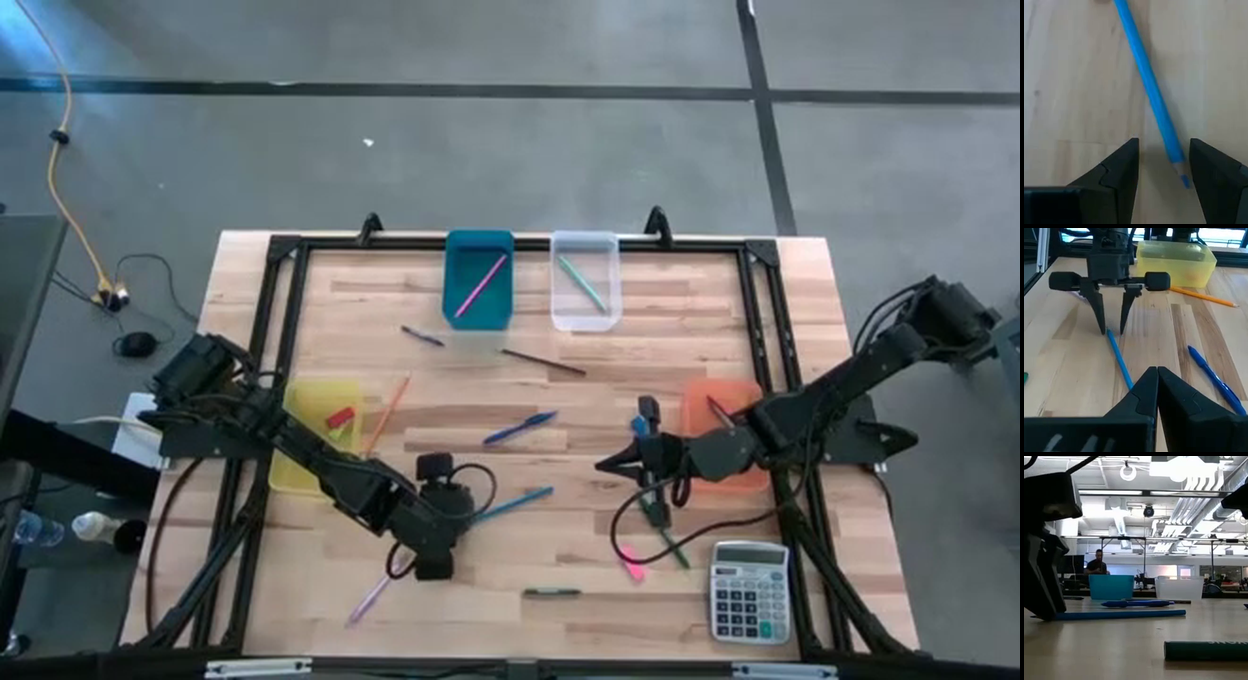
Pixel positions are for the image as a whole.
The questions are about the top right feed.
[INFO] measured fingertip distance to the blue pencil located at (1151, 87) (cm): 3.6
